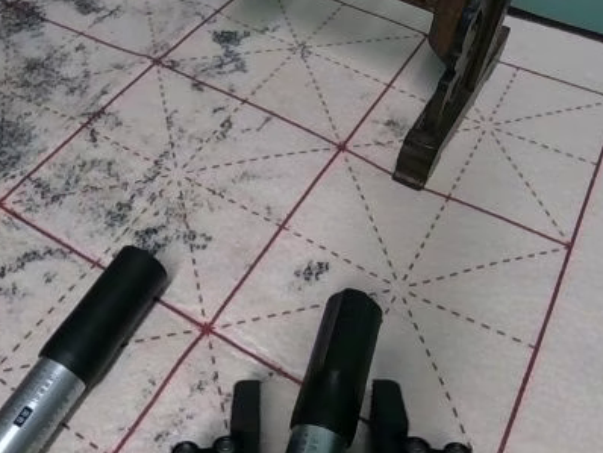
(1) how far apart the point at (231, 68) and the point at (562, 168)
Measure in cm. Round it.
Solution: Best guess: 16 centimetres.
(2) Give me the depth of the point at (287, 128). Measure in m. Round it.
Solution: 0.26 metres from the camera.
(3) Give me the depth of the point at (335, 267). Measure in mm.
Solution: Looks like 221 millimetres.
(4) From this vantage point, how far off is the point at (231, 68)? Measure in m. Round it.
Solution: Roughly 0.28 metres from the viewpoint.
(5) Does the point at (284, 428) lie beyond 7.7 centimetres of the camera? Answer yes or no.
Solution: Yes.
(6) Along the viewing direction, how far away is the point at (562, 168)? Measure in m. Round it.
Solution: That's 0.25 metres.
